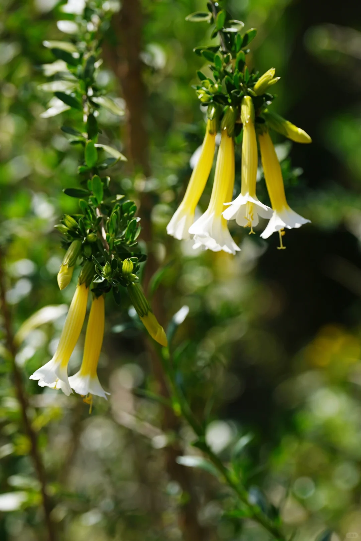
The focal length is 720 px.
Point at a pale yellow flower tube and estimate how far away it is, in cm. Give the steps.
Position in the image: (249, 175)
Edges: (249, 97), (251, 232)
Span in pixels = sqrt((251 - 249)^2 + (232 - 97)^2) = 135 px
True span: about 6.1 cm
Distance = focal length * true span / span in pixels = 720 * 6.1 / 135 = 32.5 cm
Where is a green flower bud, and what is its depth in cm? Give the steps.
Position in the image: (285, 127)
Edges: (262, 113), (311, 142)
Span in pixels = sqrt((311 - 262)^2 + (142 - 113)^2) = 57 px
True span: about 2.6 cm
Distance = focal length * true span / span in pixels = 720 * 2.6 / 57 = 32.8 cm
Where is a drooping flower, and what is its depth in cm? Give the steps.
Position in the image: (220, 195)
Edges: (211, 249), (229, 107)
Span in pixels = sqrt((229 - 211)^2 + (249 - 107)^2) = 143 px
True span: about 6.6 cm
Distance = focal length * true span / span in pixels = 720 * 6.6 / 143 = 33.2 cm
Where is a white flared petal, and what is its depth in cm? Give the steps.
Position in the image: (283, 222)
Edges: (261, 234), (301, 216)
Span in pixels = sqrt((301 - 261)^2 + (234 - 216)^2) = 44 px
True span: about 2.1 cm
Distance = focal length * true span / span in pixels = 720 * 2.1 / 44 = 34.4 cm
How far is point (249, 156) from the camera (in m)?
0.320
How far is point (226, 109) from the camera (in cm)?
32.0
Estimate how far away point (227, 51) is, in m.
0.320
